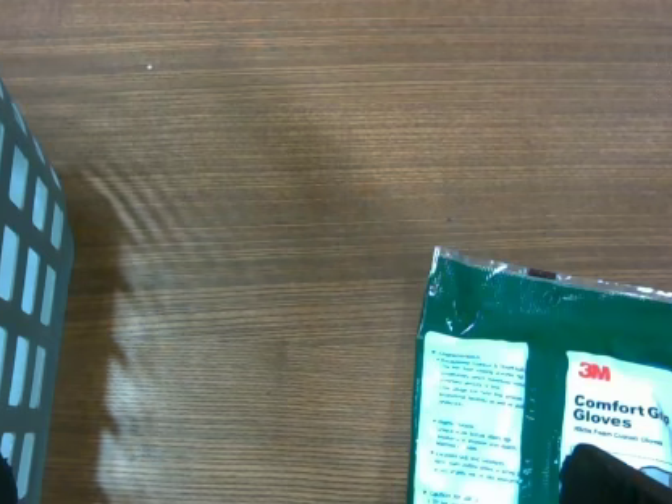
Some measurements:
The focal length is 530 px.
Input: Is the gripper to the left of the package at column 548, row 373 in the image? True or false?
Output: True.
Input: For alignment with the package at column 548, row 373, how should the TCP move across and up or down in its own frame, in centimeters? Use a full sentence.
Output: Aligning the claw with the package at column 548, row 373 in the end effector's frame takes 12.9 cm to the right and 7.9 cm down.
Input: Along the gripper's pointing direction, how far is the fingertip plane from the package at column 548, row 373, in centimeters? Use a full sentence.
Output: Moving straight along its axis, the tool tip reaches the level of the package at column 548, row 373 after 14.5 cm.
